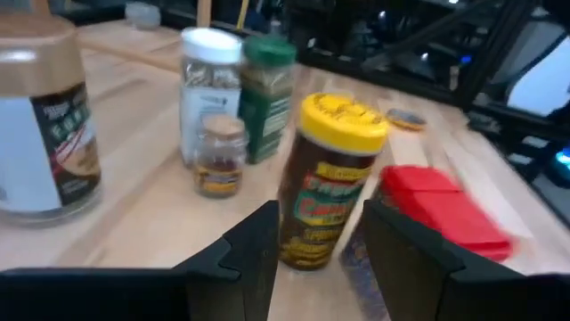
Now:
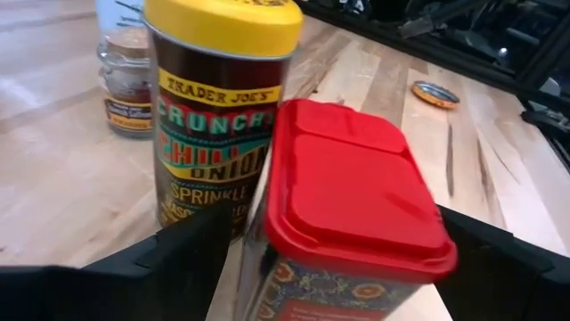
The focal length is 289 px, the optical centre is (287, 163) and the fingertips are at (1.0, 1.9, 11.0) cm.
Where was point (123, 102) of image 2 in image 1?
[217, 172]
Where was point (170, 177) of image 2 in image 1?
[302, 226]
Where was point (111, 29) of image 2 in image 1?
[197, 117]
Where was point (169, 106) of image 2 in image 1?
[321, 183]
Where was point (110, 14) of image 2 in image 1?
[195, 105]
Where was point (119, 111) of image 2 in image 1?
[214, 180]
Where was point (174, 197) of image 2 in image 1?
[303, 239]
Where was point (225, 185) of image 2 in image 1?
[340, 224]
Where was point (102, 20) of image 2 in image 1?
[189, 110]
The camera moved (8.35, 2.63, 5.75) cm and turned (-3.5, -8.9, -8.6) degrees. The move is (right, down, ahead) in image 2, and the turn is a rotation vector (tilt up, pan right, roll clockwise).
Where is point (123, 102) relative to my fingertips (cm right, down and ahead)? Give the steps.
Same point in image 1: (217, 172)
Lens distortion: small
Without the rotation = (217, 172) rotated by (3.5, 8.9, 8.6) degrees = (264, 147)
Shift in x = 264 - 123 = 141 px
Pixels from centre = 264 - 287 = -23 px
Depth = (focal length * move right - pixels from centre * move ahead) / shift = (289 * 8.35 - (-23) * 5.75) / 141 = (2413.15 - (-132.25)) / 141 = 2545.4 / 141 = 18.1 cm
Right of the camera = (x - centre x) * depth / focal length = (123 - 287) * 18.1 / 289 = -10.3 cm
Down from the camera = (y - centre y) * depth / focal length = (102 - 163) * 18.1 / 289 = -3.8 cm
From the fingertips = (right, down, depth) - fingertips = (-10.3, -3.8, 18.1) - (1.0, 1.9, 11.0) = (-11.3, -5.7, 7.1) cm
Between the fingers? no
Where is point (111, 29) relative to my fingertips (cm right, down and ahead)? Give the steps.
Same point in image 1: (197, 117)
Lens distortion: small
Without the rotation = (197, 117) rotated by (3.5, 8.9, 8.6) degrees = (252, 91)
Shift in x = 252 - 111 = 141 px
Pixels from centre = 252 - 287 = -35 px
Depth = (focal length * move right - pixels from centre * move ahead) / shift = (289 * 8.35 - (-35) * 5.75) / 141 = (2413.15 - (-201.25)) / 141 = 2614.4 / 141 = 18.5 cm
Right of the camera ~ -11.4 cm
Down from the camera ~ -8.7 cm
From the fingertips = (right, down, depth) - fingertips = (-11.4, -8.7, 18.5) - (1.0, 1.9, 11.0) = (-12.4, -10.6, 7.5) cm
Between the fingers? no
